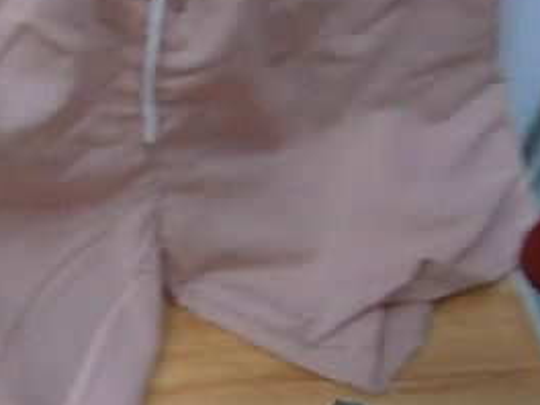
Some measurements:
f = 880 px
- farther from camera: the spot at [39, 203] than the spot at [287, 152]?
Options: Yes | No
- No
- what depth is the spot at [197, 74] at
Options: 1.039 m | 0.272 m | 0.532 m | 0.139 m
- 0.532 m
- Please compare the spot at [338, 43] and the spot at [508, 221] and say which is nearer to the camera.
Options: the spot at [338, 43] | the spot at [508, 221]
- the spot at [338, 43]
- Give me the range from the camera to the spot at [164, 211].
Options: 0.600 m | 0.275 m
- 0.600 m
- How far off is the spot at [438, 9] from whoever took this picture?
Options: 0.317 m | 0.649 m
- 0.649 m
